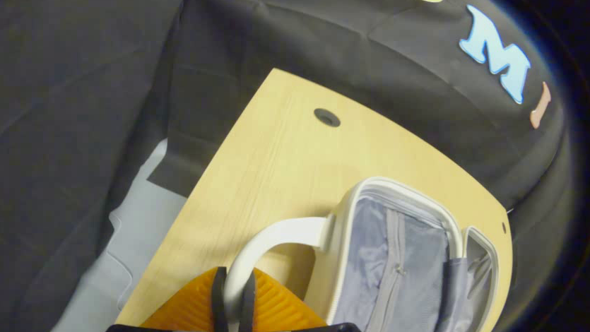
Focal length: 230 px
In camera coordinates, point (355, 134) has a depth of 0.463 m.
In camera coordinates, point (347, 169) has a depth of 0.380 m.
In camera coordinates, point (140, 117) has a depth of 0.692 m.
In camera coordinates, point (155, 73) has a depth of 0.663 m.
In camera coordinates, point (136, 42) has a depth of 0.466 m.
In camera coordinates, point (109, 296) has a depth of 0.555 m.
